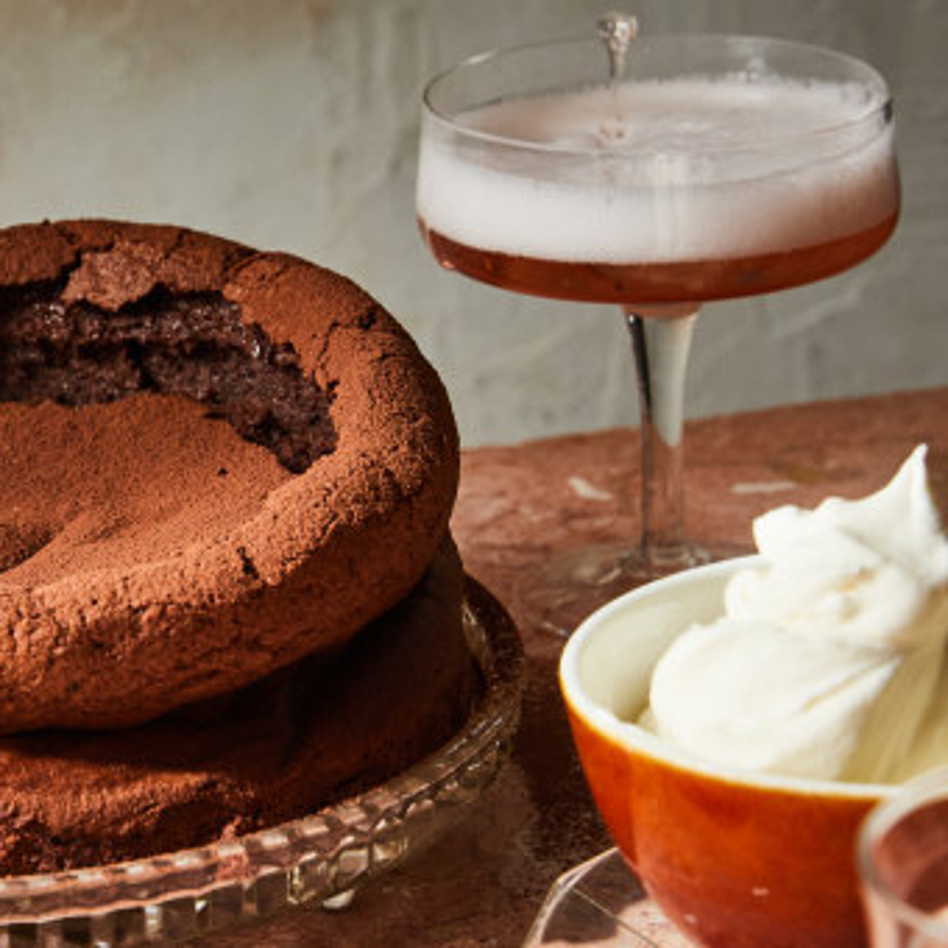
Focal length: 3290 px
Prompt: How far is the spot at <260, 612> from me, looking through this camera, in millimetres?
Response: Depth: 689 mm.

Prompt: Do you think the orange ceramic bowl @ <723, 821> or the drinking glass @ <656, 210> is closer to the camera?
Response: The orange ceramic bowl.

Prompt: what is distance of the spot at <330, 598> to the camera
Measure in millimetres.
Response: Approximately 702 mm.

